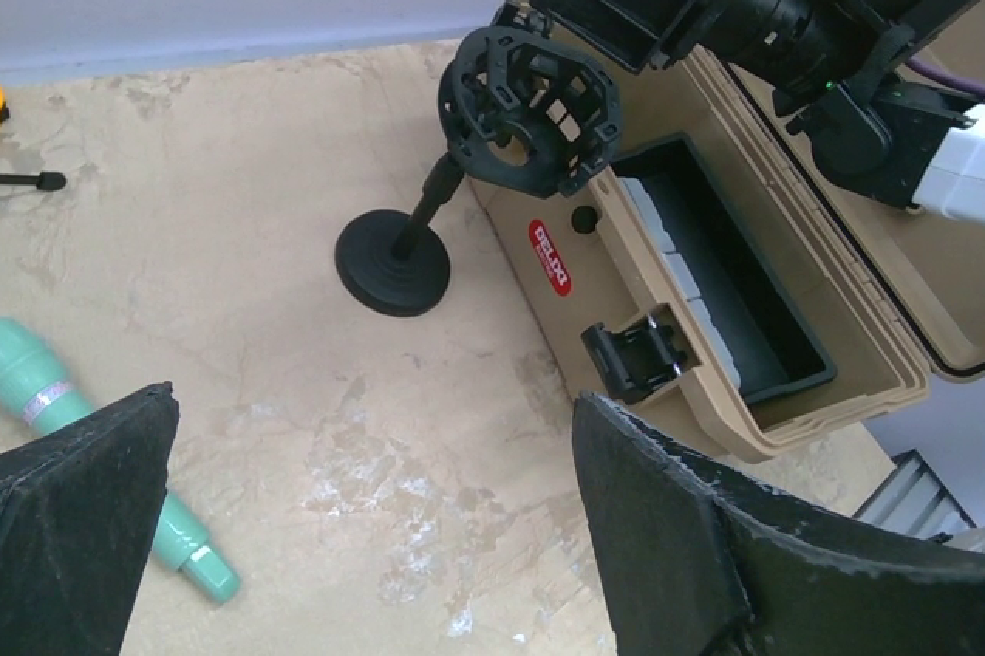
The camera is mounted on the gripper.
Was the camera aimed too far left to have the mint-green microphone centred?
no
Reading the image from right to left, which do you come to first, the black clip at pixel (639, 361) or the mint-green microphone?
the black clip
